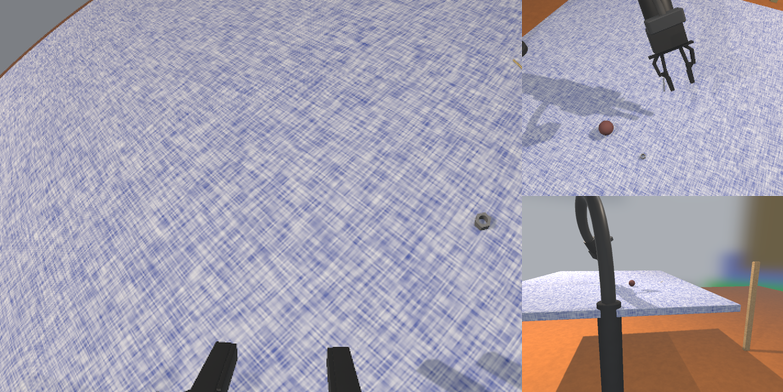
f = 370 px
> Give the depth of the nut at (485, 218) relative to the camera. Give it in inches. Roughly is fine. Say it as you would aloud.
Ten inches.
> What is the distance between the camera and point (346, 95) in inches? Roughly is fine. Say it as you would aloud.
Fifteen inches.
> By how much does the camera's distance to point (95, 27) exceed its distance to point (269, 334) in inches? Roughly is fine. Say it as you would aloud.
Eighteen inches.
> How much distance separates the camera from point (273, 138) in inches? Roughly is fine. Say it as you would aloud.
Fifteen inches.
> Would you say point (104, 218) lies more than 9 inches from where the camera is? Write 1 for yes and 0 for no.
1
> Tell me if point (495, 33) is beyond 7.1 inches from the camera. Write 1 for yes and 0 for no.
1
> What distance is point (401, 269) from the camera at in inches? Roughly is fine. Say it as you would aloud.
Eleven inches.
